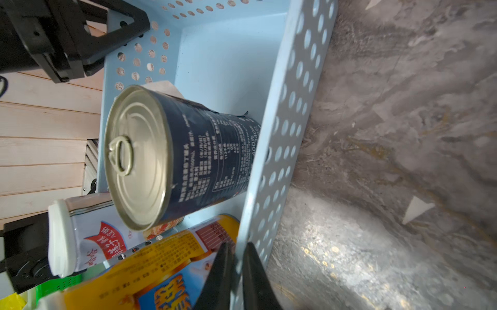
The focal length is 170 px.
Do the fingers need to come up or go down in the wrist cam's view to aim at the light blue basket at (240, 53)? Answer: up
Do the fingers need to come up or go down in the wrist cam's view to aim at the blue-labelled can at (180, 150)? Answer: up
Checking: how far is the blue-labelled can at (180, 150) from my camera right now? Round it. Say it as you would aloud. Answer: eight centimetres
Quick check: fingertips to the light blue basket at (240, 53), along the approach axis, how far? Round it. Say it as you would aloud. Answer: thirteen centimetres
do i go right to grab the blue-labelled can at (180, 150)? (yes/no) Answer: no
